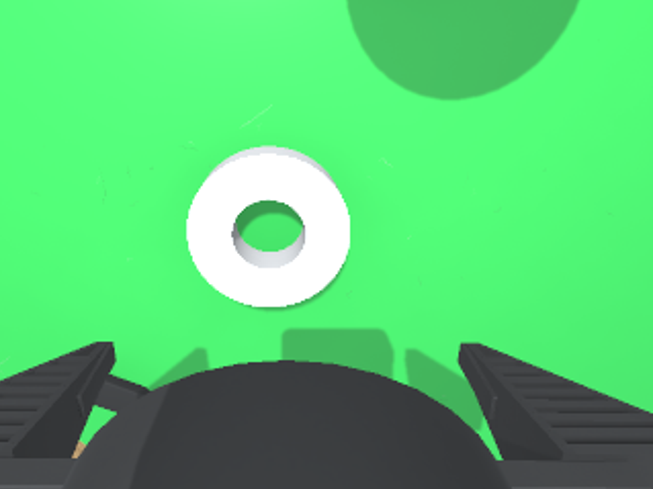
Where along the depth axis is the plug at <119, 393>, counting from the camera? 0.227 metres.
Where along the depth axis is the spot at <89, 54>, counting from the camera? 0.171 metres.
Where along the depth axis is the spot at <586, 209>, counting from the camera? 0.222 metres.
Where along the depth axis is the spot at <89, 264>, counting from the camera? 0.206 metres.
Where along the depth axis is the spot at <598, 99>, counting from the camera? 0.203 metres.
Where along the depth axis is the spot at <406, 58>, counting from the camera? 0.187 metres.
